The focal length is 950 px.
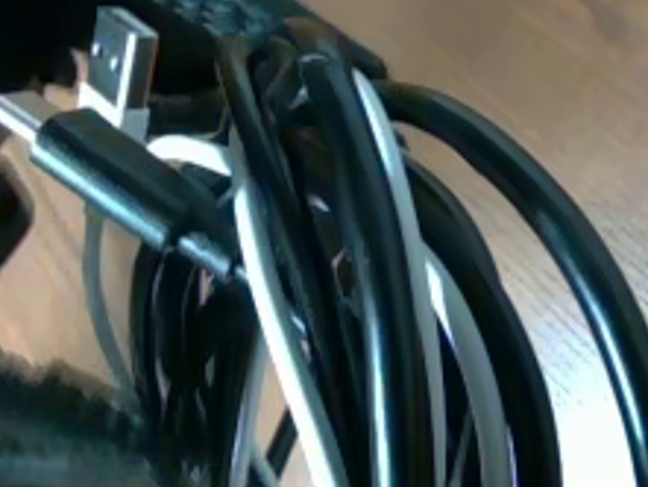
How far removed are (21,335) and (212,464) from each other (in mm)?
464

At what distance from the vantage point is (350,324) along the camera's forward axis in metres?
0.10

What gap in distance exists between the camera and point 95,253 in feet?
1.75

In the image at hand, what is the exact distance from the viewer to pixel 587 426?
0.34 m

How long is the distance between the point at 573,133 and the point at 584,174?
16 mm

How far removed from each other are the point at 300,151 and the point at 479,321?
29mm

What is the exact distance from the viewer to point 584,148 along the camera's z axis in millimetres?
345

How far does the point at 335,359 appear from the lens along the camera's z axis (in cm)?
10.2

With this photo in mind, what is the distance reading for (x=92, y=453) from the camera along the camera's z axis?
0.13 m

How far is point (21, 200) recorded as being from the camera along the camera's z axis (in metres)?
0.20

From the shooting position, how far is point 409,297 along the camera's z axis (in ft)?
0.32

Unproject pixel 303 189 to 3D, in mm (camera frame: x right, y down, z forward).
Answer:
(-2, -6, 109)

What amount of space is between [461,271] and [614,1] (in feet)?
0.85

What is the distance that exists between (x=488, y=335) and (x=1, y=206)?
121 millimetres

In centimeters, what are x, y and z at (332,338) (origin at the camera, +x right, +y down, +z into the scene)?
(0.1, 1.0, 10.2)

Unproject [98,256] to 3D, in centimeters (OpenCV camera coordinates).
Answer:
(-12.4, 0.8, 53.3)

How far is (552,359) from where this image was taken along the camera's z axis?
0.35 m
